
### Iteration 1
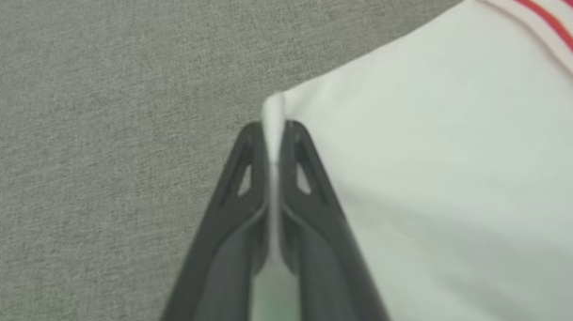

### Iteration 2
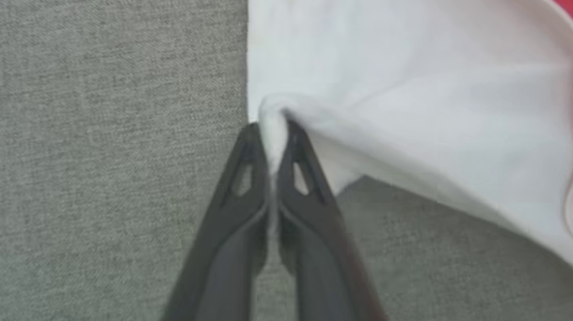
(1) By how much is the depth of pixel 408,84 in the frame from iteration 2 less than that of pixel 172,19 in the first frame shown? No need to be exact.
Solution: 63 millimetres.
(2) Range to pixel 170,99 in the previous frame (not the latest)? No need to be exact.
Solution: 190 millimetres.

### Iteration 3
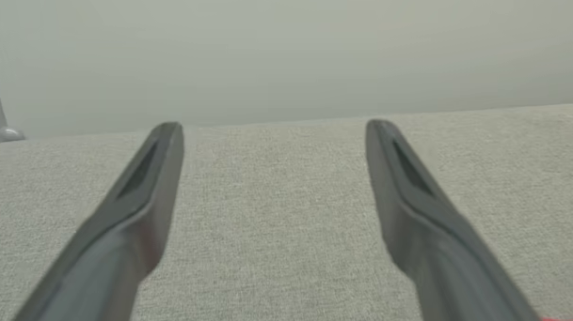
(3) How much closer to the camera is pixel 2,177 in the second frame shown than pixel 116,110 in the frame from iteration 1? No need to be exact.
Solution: 65 millimetres.
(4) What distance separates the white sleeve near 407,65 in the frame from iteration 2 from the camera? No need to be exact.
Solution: 147 millimetres.
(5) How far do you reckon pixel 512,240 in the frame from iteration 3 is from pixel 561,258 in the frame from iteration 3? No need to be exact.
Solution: 28 millimetres.
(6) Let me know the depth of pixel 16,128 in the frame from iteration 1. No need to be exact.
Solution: 201 millimetres.
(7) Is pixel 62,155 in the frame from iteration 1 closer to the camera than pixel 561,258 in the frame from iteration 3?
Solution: Yep.
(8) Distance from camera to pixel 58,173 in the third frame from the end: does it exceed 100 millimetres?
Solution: Yep.
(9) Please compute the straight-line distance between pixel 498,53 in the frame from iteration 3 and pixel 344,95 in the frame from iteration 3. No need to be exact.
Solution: 230 millimetres.
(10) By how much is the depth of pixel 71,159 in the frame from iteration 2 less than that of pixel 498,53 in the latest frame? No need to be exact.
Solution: 541 millimetres.
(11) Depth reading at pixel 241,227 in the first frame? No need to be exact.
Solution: 81 millimetres.
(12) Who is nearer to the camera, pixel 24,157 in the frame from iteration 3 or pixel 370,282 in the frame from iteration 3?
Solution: Pixel 370,282 in the frame from iteration 3.
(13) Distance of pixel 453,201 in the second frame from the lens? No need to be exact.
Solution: 147 millimetres.
